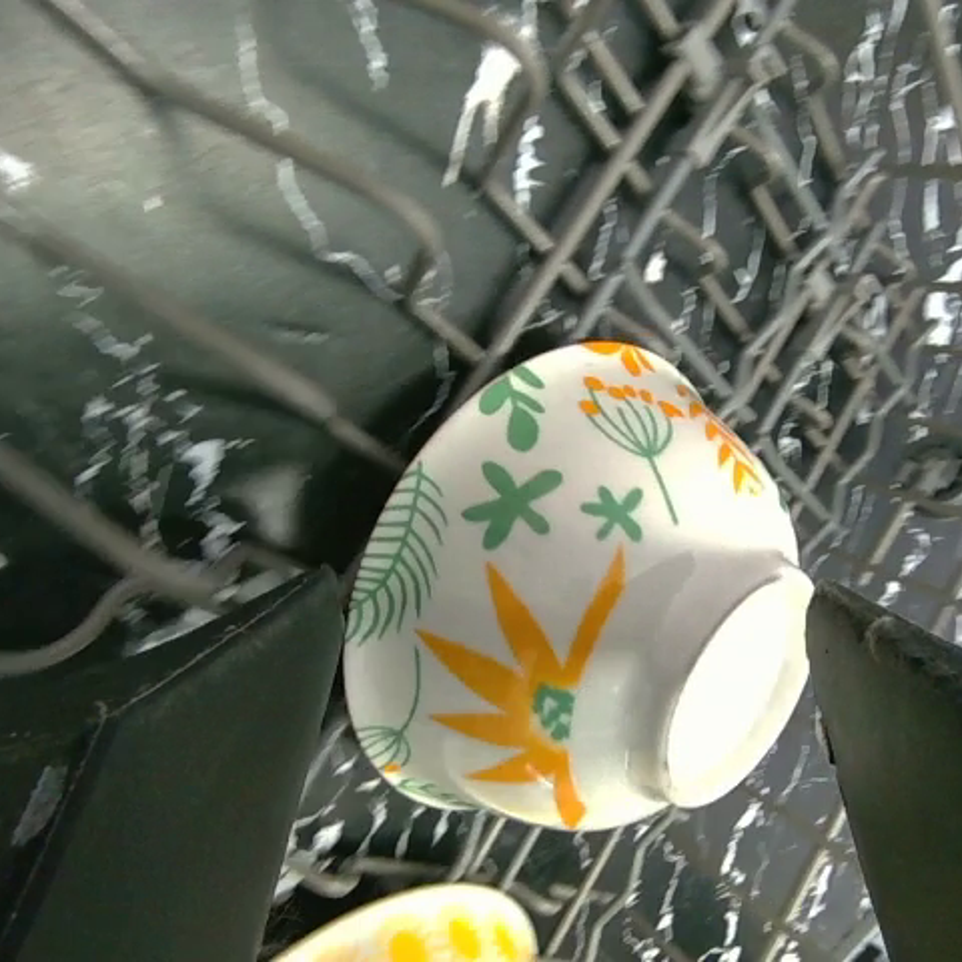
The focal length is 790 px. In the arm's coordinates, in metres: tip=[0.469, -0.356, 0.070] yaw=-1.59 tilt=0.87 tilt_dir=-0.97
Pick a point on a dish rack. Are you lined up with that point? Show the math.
Dish rack: at (822, 335)
Where the gripper would land if lowered vertically: (569, 586)
Gap right in the image ≈ 0.151 m
Gap up in the image ≈ 0.019 m
Image right, in the arm's axes = (cos(yaw), sin(yaw)) = (cos(-1.59), sin(-1.59)) = (-0.019, -1.000)
Image up, in the arm's axes = (-sin(yaw), cos(yaw)) = (1.000, -0.019)
Move = gap right × image right + gap up × image up = 0.151 × (-0.019, -1.000) + 0.019 × (1.000, -0.019) = (0.016, -0.151) m
Goal = tip + move = (0.469, -0.356) + (0.016, -0.151) = (0.485, -0.507) m
Distance to move = √(0.016² + (-0.151)²) = 0.152 m
Lined up (within 0.02 m)? 0.152 ≥ 0.02, so no
